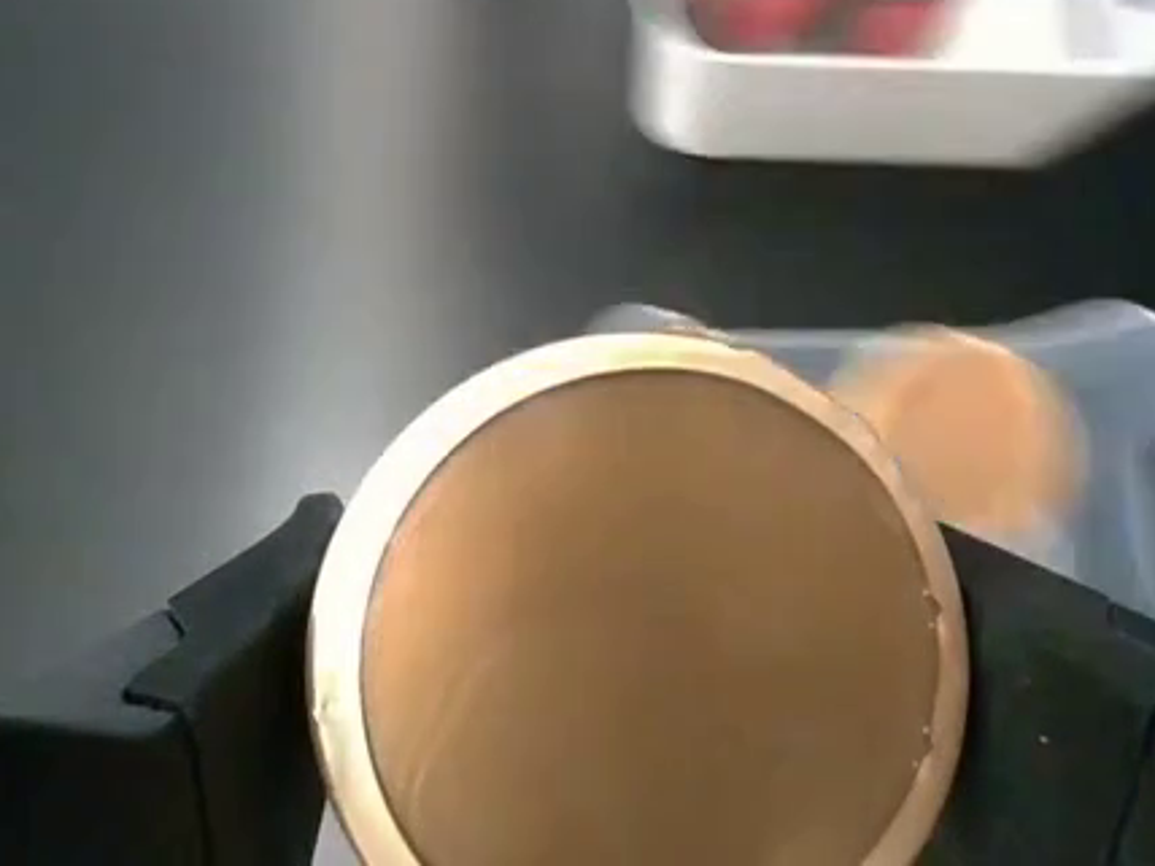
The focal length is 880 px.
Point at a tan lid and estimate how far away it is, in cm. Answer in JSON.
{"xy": [640, 667], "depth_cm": 7.7}
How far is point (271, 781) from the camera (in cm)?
7.3
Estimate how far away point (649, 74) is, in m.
0.380
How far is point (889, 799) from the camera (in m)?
0.076
